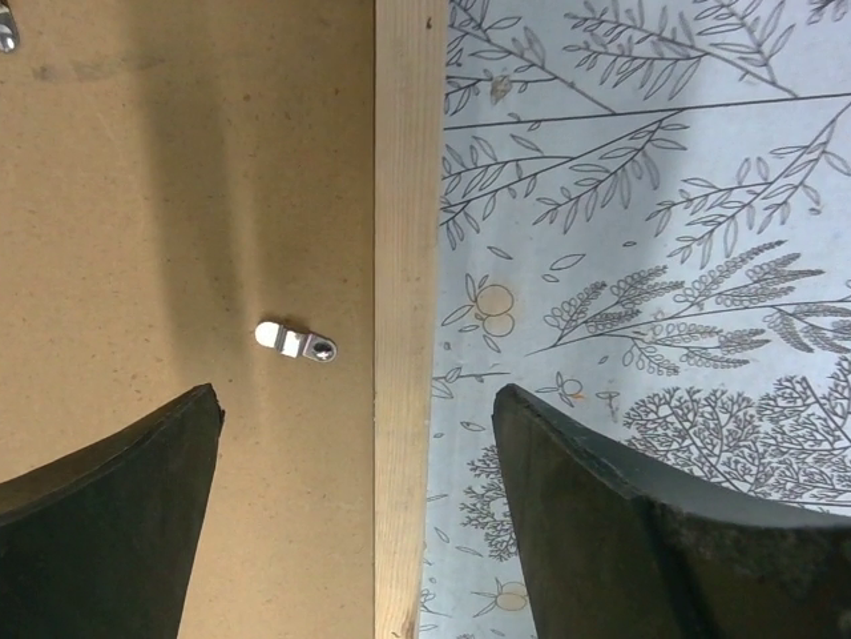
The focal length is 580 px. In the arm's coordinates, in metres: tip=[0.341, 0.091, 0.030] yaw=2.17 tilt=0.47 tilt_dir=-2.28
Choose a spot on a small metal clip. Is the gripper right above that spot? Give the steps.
Small metal clip: at (291, 342)
Where the gripper would land: (365, 357)
Gap right in the picture ≈ -0.022 m
Gap up in the picture ≈ 0.004 m
Picture right, in the arm's axes = (cos(yaw), sin(yaw)) = (cos(2.17), sin(2.17)) = (-0.564, 0.826)
Picture up, in the arm's axes = (-sin(yaw), cos(yaw)) = (-0.826, -0.564)
Move = gap right · picture right + gap up · picture up = -0.022 · (-0.564, 0.826) + 0.004 · (-0.826, -0.564) = (0.009, -0.020) m
Target = tip + move = (0.341, 0.091) + (0.009, -0.020) = (0.350, 0.071) m
Distance to move = √(0.009² + (-0.020)²) = 0.022 m
Lined up (within 0.02 m)? 0.022 ≥ 0.02, so no
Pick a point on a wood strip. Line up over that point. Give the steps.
Wood strip: at (400, 372)
Where the gripper would land: (365, 357)
Gap right in the picture ≈ 0.010 m
Gap up in the picture ≈ -0.005 m
Picture right, in the arm's axes = (cos(yaw), sin(yaw)) = (cos(2.17), sin(2.17)) = (-0.564, 0.826)
Picture up, in the arm's axes = (-sin(yaw), cos(yaw)) = (-0.826, -0.564)
Move = gap right · picture right + gap up · picture up = 0.010 · (-0.564, 0.826) + (-0.005) · (-0.826, -0.564) = (-0.002, 0.011) m
Target = tip + move = (0.341, 0.091) + (-0.002, 0.011) = (0.339, 0.102) m
Distance to move = √((-0.002)² + 0.011²) = 0.011 m
Lined up before moving (within 0.02 m)? 0.011 < 0.02, so yes
